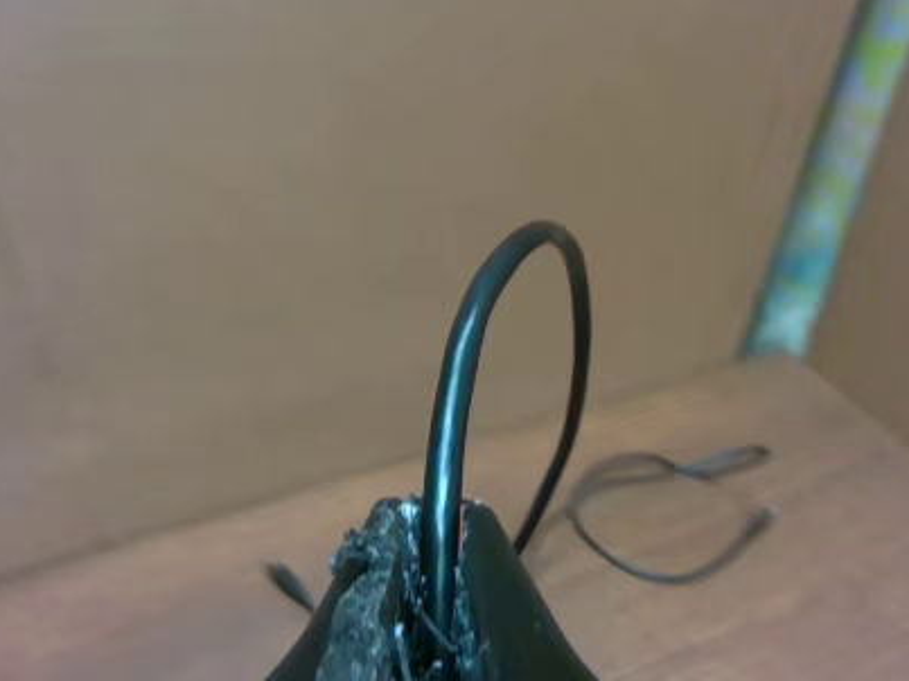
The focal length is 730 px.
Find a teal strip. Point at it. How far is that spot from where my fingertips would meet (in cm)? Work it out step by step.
Where the fingertips would meet: pixel (449, 539), depth ≈ 9.5 cm
Teal strip: pixel (880, 23), depth ≈ 66.6 cm
Ahead = object depth − fingertip depth = 66.6 − 9.5 = 57.1 cm
Right of the fingertips ≈ 39.4 cm
Down from the fingertips ≈ -26.2 cm
Straight-line distance = √(ahead² + right² + down²) = √(57.1² + 39.4² + (-26.2)²) = 74.2 cm
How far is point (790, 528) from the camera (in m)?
0.61
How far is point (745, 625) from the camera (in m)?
0.55
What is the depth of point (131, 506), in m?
0.60
